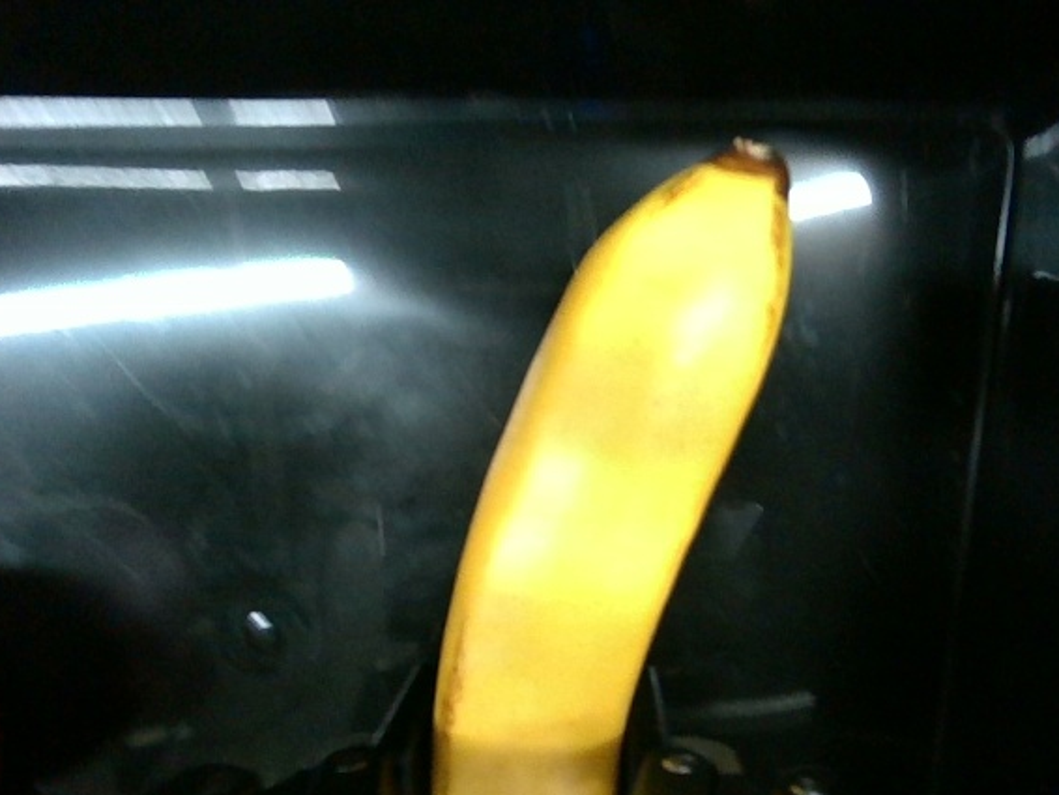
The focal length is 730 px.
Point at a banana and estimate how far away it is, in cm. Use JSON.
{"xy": [612, 507], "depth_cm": 11.2}
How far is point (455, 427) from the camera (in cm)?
14.7
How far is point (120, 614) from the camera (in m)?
0.159
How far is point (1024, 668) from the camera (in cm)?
13.8
